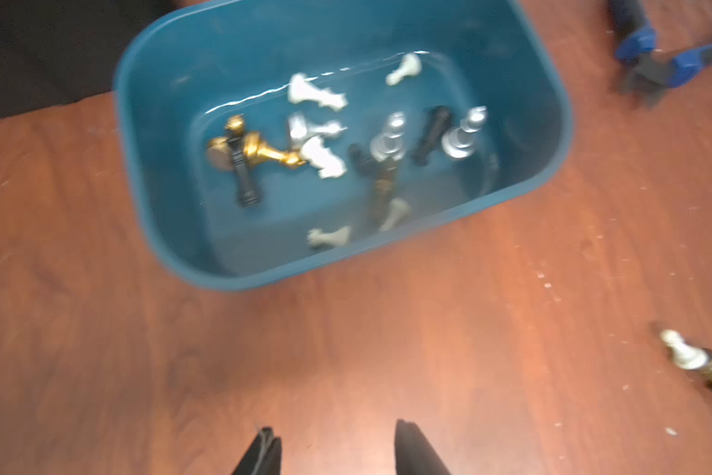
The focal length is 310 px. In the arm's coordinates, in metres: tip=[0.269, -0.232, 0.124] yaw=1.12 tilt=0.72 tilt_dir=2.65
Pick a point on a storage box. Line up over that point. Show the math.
Storage box: pixel (240, 32)
Going straight down, the gripper lands at: (337, 380)
Gap right in the image ≈ -0.065 m
Gap up in the image ≈ 0.208 m
Image right, in the arm's axes = (cos(yaw), sin(yaw)) = (cos(1.12), sin(1.12)) = (0.436, 0.900)
Image up, in the arm's axes = (-sin(yaw), cos(yaw)) = (-0.900, 0.436)
Move = gap right × image right + gap up × image up = -0.065 × (0.436, 0.900) + 0.208 × (-0.900, 0.436) = (-0.216, 0.032) m
Goal = tip + move = (0.269, -0.232) + (-0.216, 0.032) = (0.053, -0.200) m
Distance to move = √((-0.216)² + 0.032²) = 0.218 m
Lined up to begin with (within 0.02 m)? 0.218 ≥ 0.02, so no
